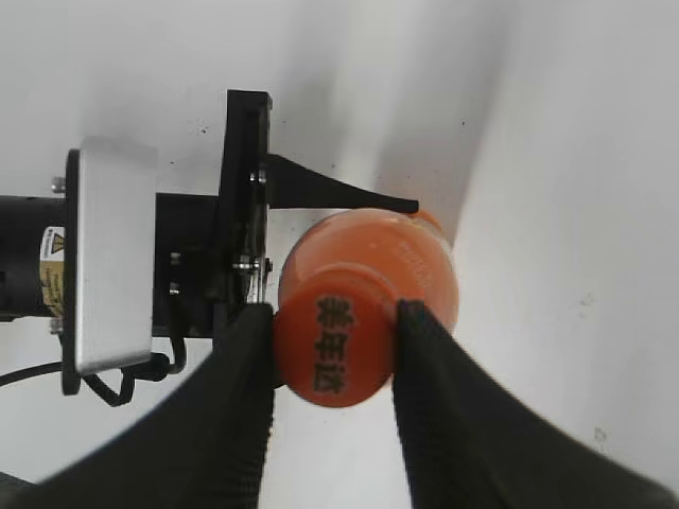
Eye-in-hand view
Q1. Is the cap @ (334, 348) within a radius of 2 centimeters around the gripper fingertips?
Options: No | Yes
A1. Yes

